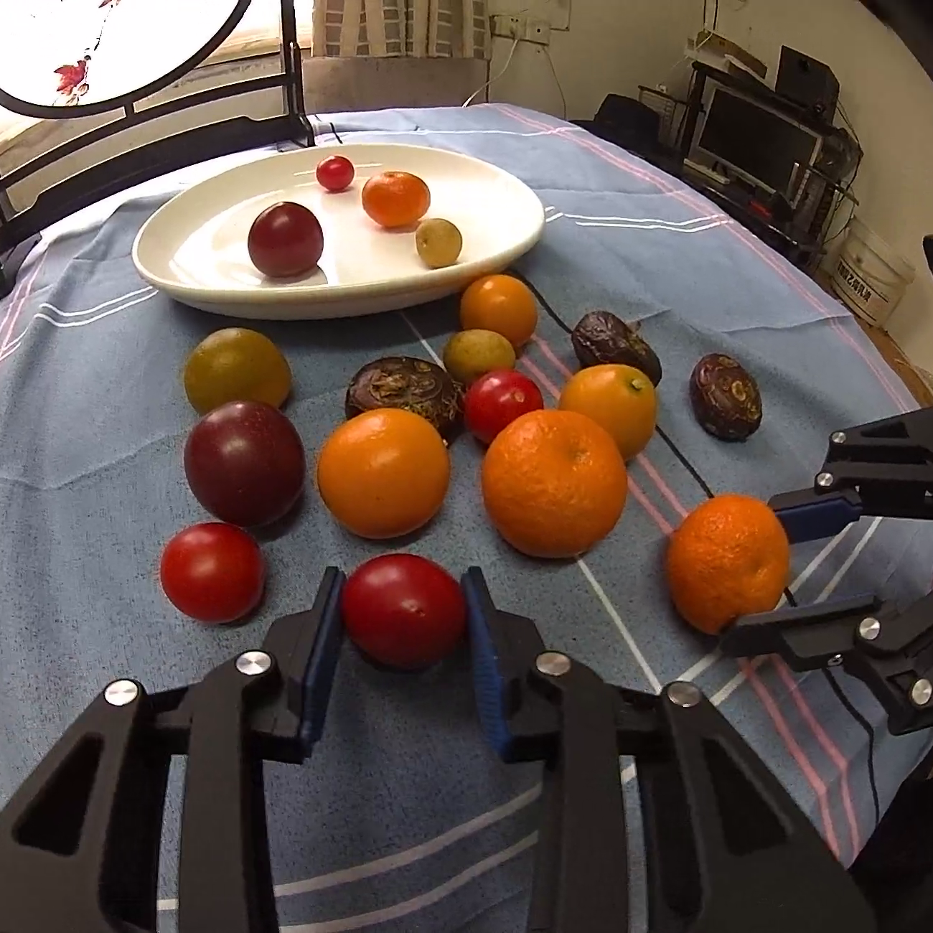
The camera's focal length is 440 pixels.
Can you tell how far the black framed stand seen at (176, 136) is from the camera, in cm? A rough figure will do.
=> 31 centimetres
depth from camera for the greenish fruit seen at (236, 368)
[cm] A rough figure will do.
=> 15 centimetres
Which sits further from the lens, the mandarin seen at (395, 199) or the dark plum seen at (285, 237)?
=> the mandarin
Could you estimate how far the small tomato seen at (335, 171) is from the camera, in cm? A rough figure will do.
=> 28 centimetres
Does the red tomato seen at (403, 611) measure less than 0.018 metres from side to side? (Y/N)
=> N
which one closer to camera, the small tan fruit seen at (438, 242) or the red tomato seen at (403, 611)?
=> the red tomato
